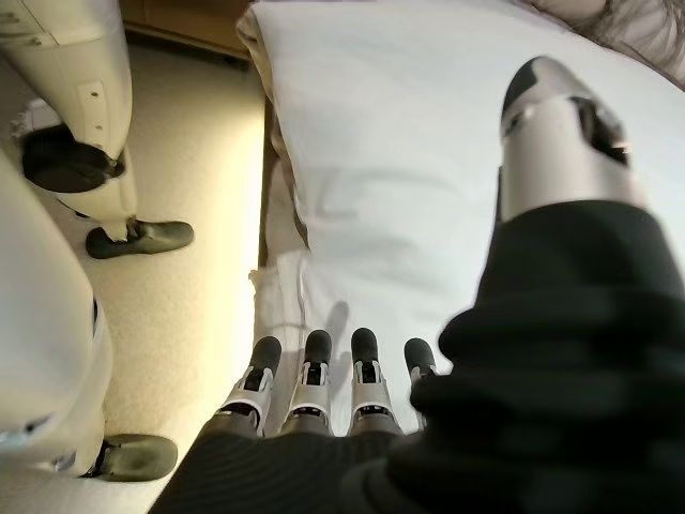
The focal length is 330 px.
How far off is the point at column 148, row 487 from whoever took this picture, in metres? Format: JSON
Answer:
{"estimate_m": 0.495}
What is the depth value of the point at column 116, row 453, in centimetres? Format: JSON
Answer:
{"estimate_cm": 49.4}
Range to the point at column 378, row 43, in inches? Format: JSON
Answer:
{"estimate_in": 17.6}
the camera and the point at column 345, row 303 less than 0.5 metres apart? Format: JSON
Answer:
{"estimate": true}
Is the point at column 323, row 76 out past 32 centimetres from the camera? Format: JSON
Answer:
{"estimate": true}
